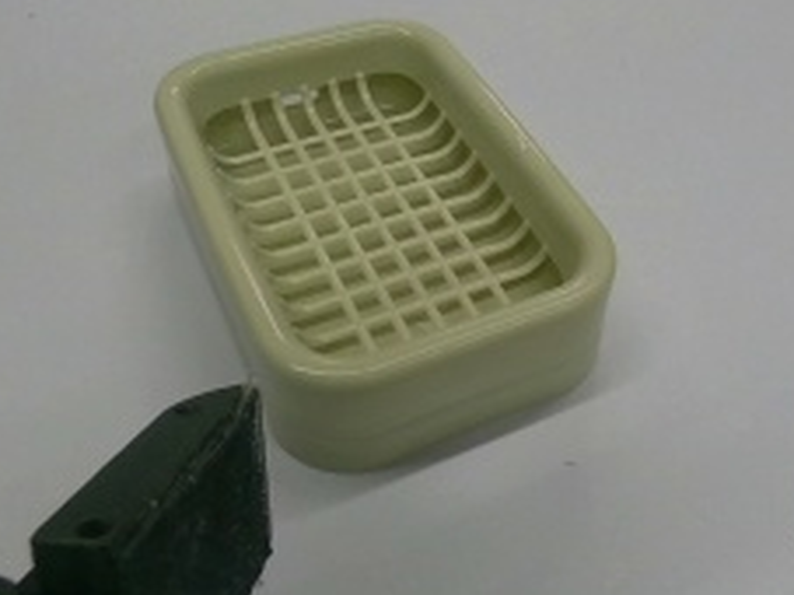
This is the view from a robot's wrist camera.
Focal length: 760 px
Tell me how wide the pale green soap dish is.
A. 8.7cm B. 41.5cm C. 19.0cm
Answer: A.
